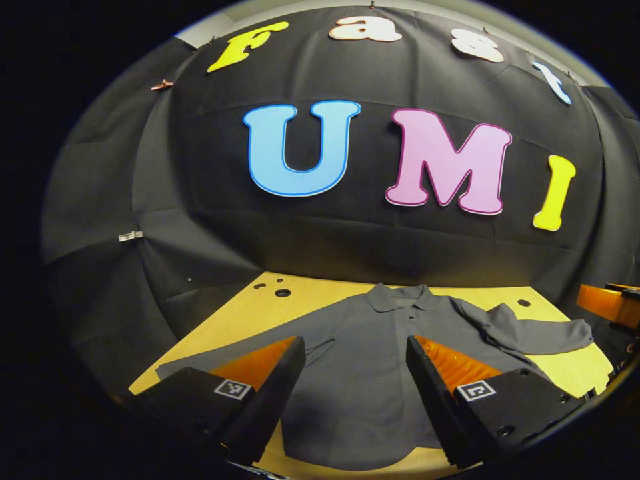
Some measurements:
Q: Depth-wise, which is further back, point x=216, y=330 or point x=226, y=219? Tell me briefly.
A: point x=226, y=219
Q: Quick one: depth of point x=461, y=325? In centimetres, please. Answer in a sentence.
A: That's 42.2 cm.
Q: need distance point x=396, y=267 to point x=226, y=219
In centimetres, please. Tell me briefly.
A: Estimated: 59.9 cm.
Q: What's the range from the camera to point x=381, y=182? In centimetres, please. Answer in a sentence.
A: It's 52.4 cm away.
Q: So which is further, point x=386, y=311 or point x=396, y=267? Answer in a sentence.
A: Point x=396, y=267 is the more distant one.
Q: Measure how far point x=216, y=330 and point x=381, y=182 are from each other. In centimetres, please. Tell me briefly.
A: Roughly 61.3 cm.
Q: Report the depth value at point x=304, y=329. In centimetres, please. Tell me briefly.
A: Depth: 46.5 cm.
